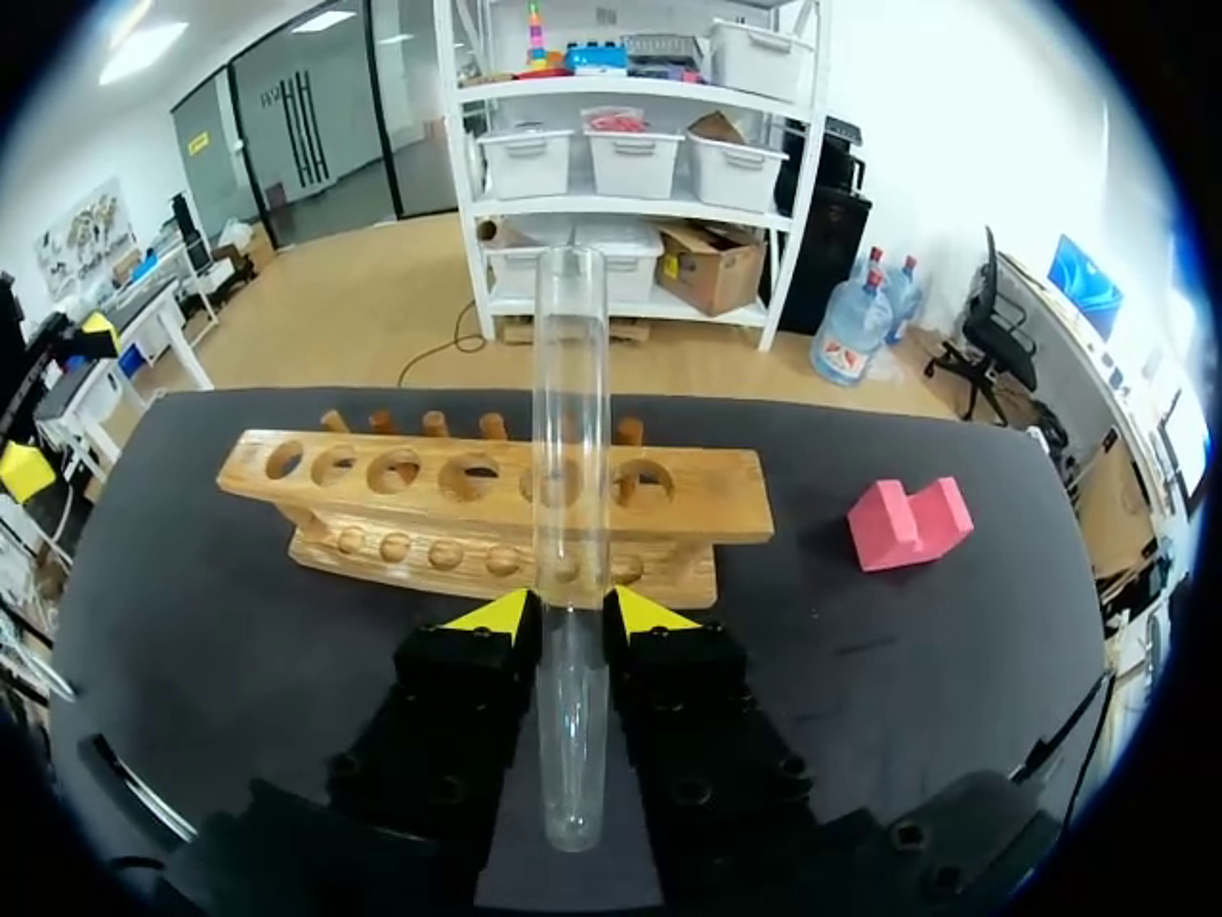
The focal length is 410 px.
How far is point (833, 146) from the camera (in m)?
1.058
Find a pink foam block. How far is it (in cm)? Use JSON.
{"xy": [902, 530], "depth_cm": 16.7}
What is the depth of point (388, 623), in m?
0.179
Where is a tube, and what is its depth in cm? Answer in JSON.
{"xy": [569, 478], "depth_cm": 10.5}
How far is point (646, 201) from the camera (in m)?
1.097
